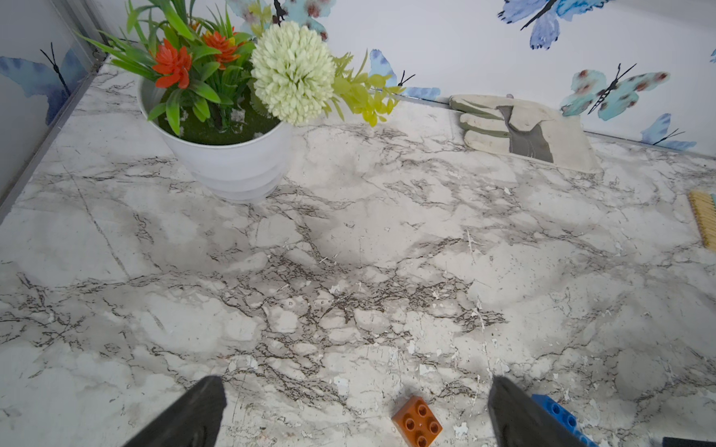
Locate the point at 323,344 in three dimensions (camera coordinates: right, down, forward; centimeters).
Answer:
(-3.5, 11.6, 27.2)

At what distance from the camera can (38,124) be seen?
355mm

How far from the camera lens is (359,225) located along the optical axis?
33.9cm

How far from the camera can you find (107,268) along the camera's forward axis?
0.871 ft

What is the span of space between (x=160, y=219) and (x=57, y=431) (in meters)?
0.18

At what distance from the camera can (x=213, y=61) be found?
19.9 centimetres

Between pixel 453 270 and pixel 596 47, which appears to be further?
pixel 596 47

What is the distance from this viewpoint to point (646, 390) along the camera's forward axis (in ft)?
1.03

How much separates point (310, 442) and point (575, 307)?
0.34 m

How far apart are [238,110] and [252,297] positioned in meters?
0.17

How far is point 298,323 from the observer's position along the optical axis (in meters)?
0.28

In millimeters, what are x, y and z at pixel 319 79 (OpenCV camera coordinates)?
(-29, -101, 209)

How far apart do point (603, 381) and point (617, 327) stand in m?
0.07

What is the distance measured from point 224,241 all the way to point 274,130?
0.14 m

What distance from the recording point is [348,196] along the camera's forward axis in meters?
0.35

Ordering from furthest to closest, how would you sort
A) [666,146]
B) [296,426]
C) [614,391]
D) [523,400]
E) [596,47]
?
[666,146], [596,47], [614,391], [296,426], [523,400]

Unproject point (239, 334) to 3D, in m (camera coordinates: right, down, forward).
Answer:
(-0.117, 0.103, 0.262)

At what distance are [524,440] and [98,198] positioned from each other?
0.41m

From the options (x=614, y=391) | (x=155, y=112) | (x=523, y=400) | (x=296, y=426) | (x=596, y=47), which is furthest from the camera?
(x=596, y=47)

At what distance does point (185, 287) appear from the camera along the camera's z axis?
10.68 inches

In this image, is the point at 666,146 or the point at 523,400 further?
the point at 666,146

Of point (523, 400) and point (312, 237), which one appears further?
point (312, 237)

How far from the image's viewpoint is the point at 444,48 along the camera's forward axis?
0.43 metres
